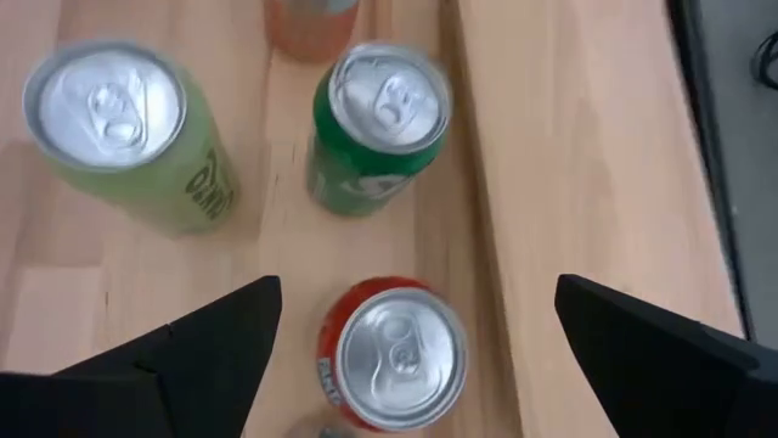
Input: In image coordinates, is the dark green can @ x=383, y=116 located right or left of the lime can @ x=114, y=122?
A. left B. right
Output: B.
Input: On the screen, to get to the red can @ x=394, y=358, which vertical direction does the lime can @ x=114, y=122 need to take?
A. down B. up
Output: A.
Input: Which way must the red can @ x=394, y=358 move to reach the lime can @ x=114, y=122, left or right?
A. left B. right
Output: A.
